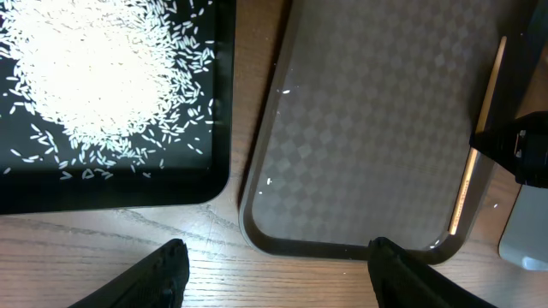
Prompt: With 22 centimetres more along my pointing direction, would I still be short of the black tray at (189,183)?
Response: No.

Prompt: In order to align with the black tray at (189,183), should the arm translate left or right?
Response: Left.

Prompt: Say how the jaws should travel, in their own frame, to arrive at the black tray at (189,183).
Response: Left by 7.3 centimetres / down by 5.4 centimetres / forward by 13.0 centimetres.

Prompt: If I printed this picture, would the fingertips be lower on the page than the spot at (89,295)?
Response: No.

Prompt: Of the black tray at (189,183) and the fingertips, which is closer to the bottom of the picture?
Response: The fingertips.

